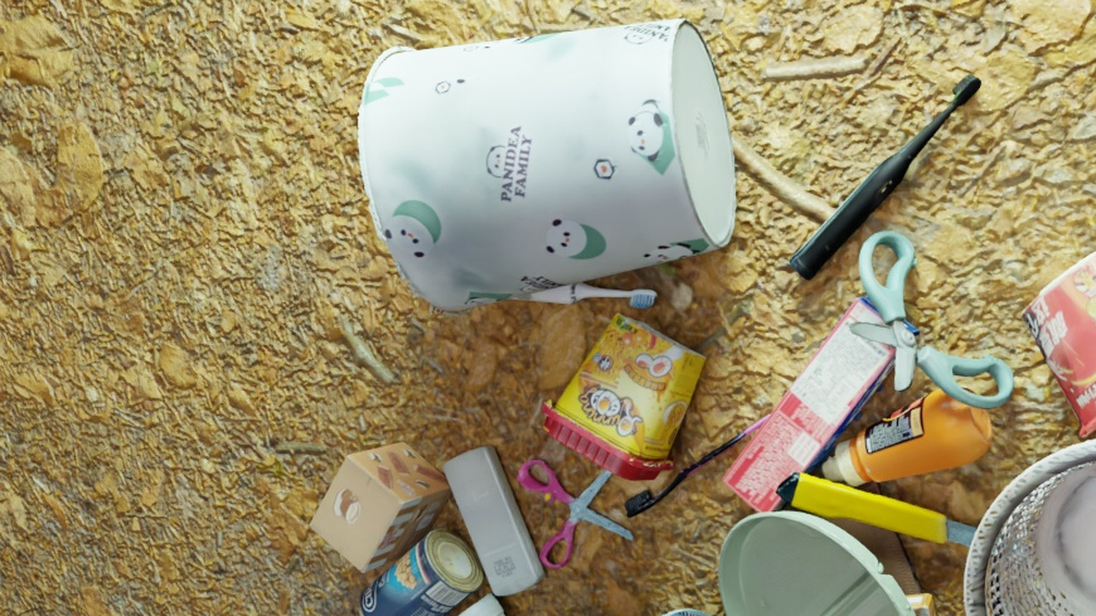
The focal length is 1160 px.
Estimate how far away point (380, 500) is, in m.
1.12
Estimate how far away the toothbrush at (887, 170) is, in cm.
96.7
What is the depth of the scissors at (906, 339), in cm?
94.3
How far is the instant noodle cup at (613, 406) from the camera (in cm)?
104.2
